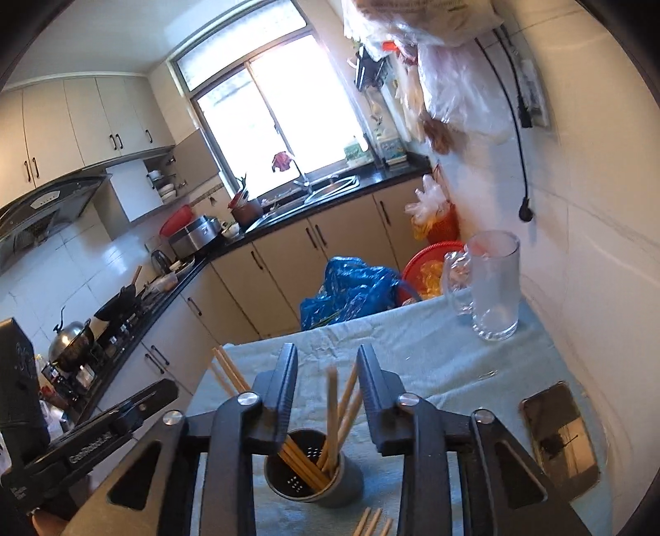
<question>How far into the scene is the point at (273, 295), counting from the camera?
1) 827 mm
2) 1622 mm</question>
<answer>2)</answer>
<question>Work out whether the point at (439, 397) or the point at (265, 84) is the more distant one.
1) the point at (439, 397)
2) the point at (265, 84)</question>
<answer>2)</answer>
<question>40 mm: is the point at (262, 404) farther than that from the camera?
1) No
2) Yes</question>
<answer>2)</answer>
<question>Estimate the distance from the camera to the point at (167, 391).
1) 70 mm
2) 153 mm</question>
<answer>2)</answer>
<question>Can you tell how far the point at (294, 331) is from the camera?
1) 1050 mm
2) 1784 mm</question>
<answer>2)</answer>
<question>How far does the point at (424, 228) lie from the point of view of this shot?
1) 1018 mm
2) 2166 mm</question>
<answer>1)</answer>
